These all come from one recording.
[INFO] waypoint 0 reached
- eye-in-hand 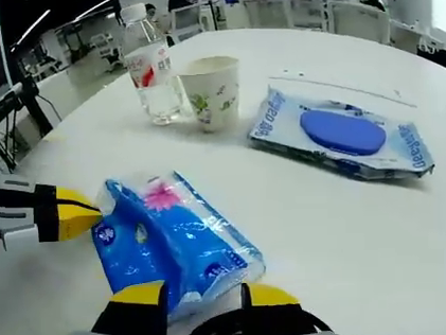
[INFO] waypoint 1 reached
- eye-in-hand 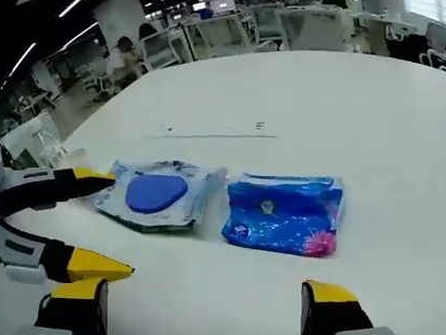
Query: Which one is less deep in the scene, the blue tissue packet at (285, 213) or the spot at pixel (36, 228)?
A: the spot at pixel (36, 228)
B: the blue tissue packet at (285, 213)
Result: B
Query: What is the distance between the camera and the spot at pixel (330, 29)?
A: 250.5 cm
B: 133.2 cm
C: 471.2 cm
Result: B
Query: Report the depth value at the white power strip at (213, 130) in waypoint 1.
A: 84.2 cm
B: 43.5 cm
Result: B
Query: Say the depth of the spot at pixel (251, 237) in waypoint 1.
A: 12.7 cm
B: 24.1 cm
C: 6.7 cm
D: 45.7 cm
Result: B
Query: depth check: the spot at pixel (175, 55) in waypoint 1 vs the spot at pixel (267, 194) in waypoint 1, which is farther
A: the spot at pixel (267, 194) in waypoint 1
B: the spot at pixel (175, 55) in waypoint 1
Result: B
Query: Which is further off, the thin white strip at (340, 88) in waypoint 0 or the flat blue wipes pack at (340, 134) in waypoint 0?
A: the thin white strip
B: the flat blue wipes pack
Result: A
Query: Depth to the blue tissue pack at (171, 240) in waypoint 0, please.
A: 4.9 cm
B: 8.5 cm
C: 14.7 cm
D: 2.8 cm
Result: C
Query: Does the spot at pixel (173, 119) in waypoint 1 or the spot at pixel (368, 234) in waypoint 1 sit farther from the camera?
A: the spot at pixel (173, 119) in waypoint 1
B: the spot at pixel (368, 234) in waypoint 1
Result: A
